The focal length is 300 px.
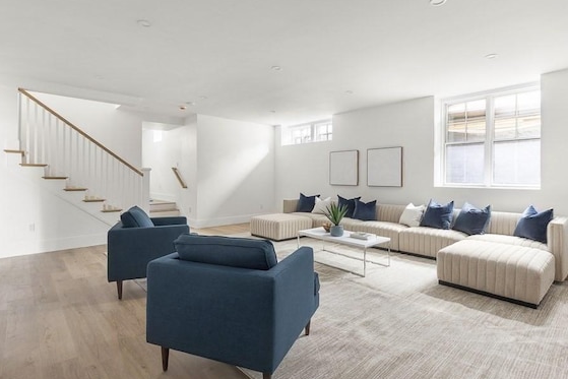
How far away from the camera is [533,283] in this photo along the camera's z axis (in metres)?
2.66

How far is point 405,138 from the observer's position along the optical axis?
5.61 m

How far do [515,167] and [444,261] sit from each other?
96.0 inches

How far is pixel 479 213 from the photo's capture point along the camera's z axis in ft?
13.7

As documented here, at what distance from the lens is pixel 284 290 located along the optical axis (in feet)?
5.52

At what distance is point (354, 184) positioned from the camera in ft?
21.5

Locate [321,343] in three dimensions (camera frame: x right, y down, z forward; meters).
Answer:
(0.28, 1.12, 2.21)

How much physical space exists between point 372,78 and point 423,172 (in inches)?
80.8

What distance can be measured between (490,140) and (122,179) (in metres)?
6.67

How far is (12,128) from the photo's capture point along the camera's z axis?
16.2ft

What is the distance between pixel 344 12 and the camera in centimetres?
263

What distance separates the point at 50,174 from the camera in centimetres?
559

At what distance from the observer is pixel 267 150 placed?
8.47 metres

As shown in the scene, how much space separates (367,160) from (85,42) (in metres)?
4.95

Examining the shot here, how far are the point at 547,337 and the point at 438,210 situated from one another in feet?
8.34

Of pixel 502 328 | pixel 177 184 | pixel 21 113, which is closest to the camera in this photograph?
pixel 502 328

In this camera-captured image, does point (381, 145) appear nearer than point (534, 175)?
No

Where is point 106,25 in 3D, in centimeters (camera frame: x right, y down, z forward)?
(-170, -158, 301)

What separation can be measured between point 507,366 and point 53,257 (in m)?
5.65

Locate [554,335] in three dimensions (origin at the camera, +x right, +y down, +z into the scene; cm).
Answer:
(207, 112, 224)

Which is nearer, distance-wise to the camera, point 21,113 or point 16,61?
point 16,61

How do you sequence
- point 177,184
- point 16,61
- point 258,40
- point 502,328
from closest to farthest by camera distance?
point 502,328 < point 258,40 < point 16,61 < point 177,184

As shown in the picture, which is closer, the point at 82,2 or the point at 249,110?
the point at 82,2
